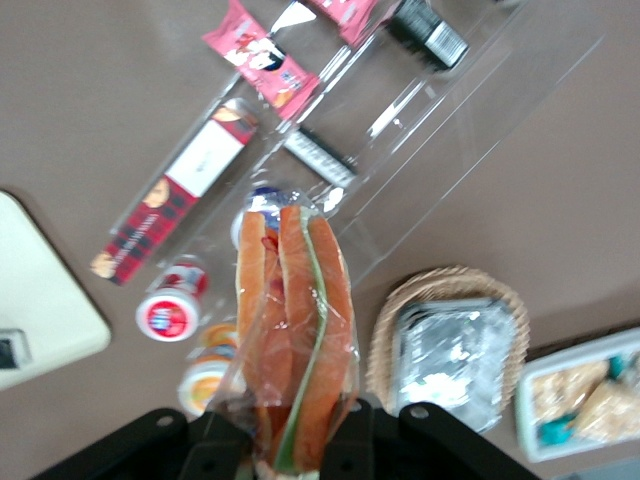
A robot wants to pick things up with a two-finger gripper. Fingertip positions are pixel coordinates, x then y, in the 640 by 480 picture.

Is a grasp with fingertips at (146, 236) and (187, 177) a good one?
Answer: No

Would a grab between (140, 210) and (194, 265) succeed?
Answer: No

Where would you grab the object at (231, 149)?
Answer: [[153, 174], [199, 212]]

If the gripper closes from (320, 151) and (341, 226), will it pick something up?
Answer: No

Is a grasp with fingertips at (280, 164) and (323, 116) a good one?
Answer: Yes

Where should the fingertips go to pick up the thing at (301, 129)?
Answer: [[304, 174], [334, 135]]

